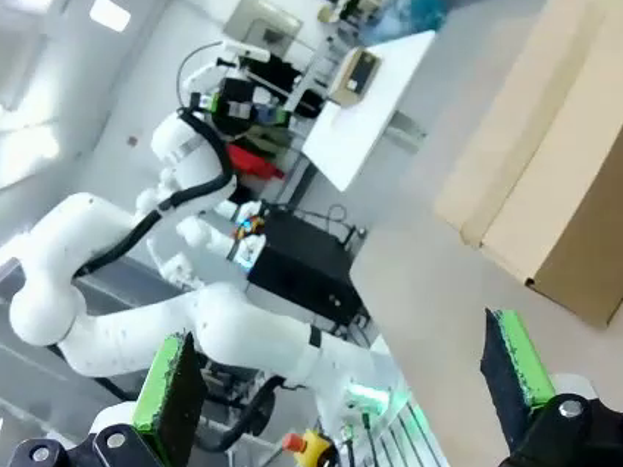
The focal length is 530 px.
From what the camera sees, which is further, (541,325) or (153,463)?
(541,325)

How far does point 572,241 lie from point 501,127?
20.8 cm

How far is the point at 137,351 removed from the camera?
0.872 metres

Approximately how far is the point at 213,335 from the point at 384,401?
1.077 ft

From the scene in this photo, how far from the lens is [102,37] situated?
3770mm

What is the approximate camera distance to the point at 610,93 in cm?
39.4

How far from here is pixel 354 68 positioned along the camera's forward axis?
191.6 centimetres

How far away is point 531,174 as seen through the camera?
1.522 ft

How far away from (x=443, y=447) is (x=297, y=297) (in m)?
2.159

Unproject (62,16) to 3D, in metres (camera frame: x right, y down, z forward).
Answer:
(-1.543, -1.314, 2.881)

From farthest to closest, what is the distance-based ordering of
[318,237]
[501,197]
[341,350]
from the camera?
[318,237]
[341,350]
[501,197]

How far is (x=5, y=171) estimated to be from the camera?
3.219 metres

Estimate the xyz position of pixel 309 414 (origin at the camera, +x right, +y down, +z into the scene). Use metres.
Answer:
(-0.014, 1.019, 2.908)

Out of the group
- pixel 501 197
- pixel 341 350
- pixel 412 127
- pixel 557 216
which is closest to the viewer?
pixel 557 216

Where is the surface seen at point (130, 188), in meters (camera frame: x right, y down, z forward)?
(-1.875, -0.450, 5.337)

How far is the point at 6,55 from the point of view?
2.455 meters

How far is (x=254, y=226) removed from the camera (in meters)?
2.875

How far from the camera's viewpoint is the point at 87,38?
349.4cm

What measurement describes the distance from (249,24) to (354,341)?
344.3cm

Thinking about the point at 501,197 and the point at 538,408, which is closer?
the point at 538,408

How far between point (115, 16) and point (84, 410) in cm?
297.2

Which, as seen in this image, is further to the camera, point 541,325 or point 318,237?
point 318,237

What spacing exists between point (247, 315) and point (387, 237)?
0.315 meters
